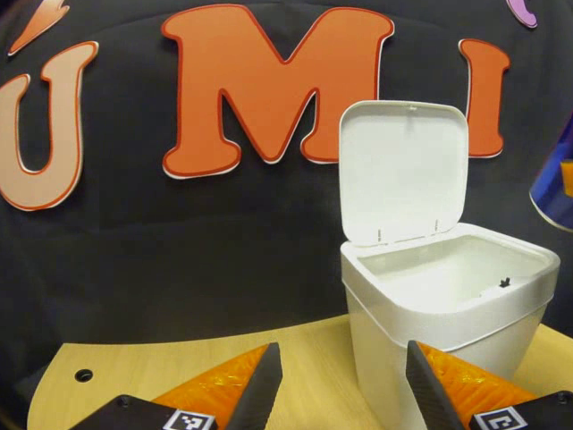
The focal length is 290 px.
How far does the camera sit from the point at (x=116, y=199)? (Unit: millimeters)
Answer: Roughly 401 mm
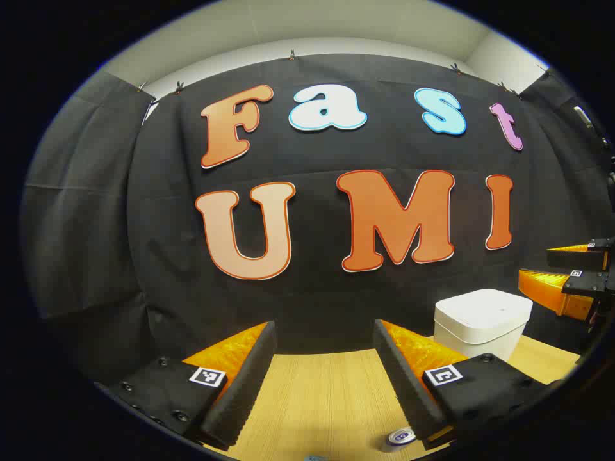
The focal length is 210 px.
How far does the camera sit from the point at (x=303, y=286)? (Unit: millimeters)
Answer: Roughly 513 mm
